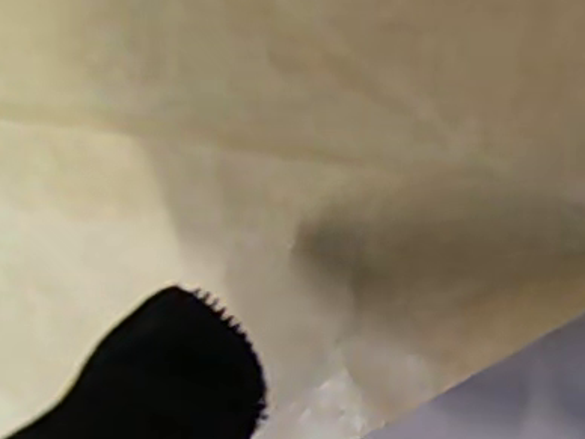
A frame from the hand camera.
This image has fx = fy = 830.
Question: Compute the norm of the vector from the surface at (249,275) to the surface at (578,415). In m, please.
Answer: 0.088 meters

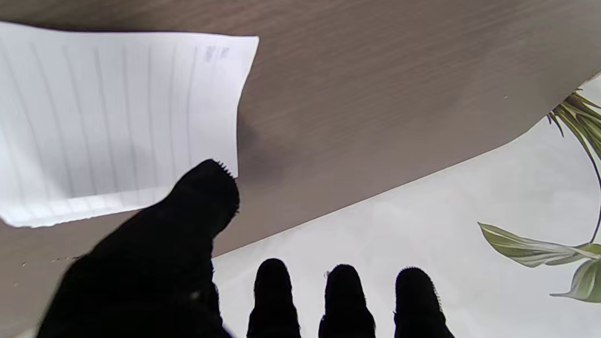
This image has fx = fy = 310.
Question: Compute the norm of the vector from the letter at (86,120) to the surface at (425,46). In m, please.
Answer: 0.154 meters

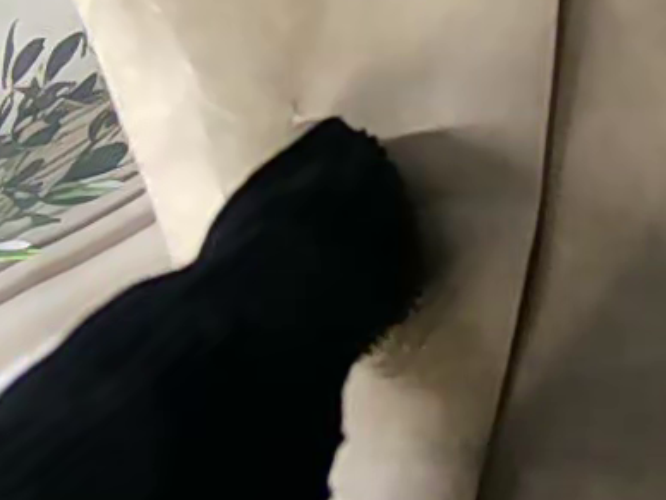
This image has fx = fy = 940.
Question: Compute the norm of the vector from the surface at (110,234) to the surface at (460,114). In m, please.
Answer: 0.599 meters

